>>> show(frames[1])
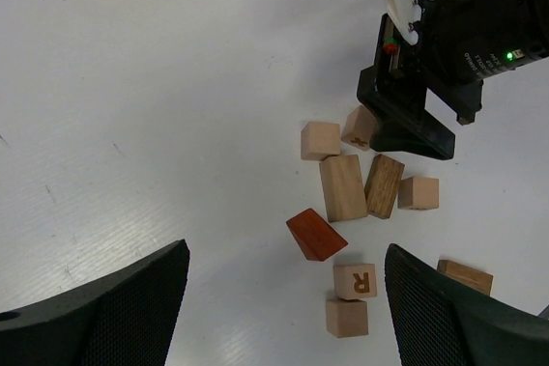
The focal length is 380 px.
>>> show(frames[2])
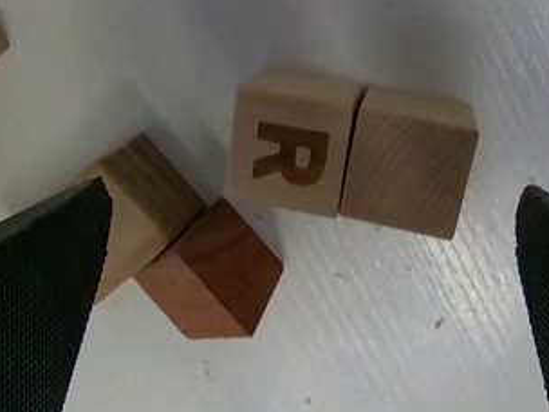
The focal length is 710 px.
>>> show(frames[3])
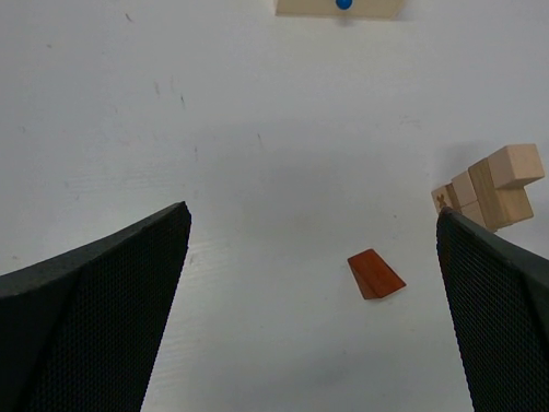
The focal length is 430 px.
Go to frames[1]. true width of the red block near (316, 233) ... 3.3 cm
